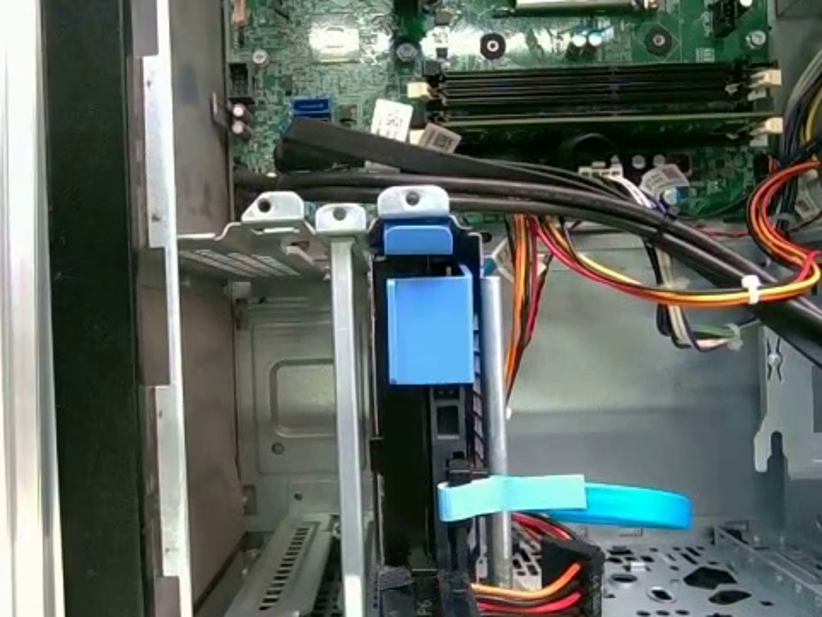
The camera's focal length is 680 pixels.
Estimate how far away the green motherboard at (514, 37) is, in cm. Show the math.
Physical size ≈ 24.4 cm
Endpoints: (228, 42), (768, 33)
Size in the image = √((768 - 228)² + (42 - 33)²) = 540 px
Depth = focal length · physical size / size in the image = 680 · 24.4 / 540 = 30.7 cm
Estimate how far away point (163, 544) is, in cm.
15.6
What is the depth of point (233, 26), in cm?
30.7
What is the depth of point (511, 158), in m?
0.30
